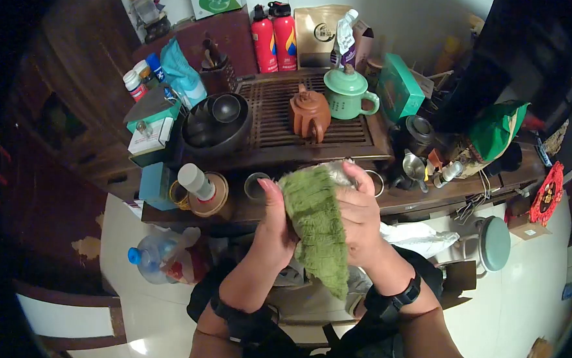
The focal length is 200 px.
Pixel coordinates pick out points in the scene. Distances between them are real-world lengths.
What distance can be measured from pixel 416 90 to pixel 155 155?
0.67 m

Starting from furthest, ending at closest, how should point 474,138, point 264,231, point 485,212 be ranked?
point 485,212
point 474,138
point 264,231

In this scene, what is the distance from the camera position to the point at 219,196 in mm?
394

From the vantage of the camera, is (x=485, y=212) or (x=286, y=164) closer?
(x=286, y=164)

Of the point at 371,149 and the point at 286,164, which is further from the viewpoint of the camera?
the point at 286,164

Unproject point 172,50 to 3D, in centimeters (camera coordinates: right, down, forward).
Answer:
(-29.0, -31.9, 36.4)

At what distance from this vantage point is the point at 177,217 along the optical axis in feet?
1.62

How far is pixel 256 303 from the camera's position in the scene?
24.5 cm

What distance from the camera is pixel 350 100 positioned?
0.40m

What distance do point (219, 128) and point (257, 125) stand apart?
0.09 metres

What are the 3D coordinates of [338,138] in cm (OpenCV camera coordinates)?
(11.8, -9.2, 43.8)

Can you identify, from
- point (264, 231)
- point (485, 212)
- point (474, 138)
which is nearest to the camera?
point (264, 231)

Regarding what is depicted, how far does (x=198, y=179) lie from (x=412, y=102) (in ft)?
1.55

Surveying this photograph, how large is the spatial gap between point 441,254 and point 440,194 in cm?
51.5

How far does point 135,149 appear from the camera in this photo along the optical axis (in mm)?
419

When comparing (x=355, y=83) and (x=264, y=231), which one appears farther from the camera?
(x=355, y=83)

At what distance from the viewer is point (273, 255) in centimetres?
21.4

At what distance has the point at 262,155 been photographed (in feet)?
1.46

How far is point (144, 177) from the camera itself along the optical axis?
0.42 m

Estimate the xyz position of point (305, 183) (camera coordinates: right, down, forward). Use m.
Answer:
(0.020, 0.004, 0.211)

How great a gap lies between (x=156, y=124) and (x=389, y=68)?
2.111ft

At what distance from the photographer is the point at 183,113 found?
0.45 m

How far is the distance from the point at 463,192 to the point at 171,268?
922 mm
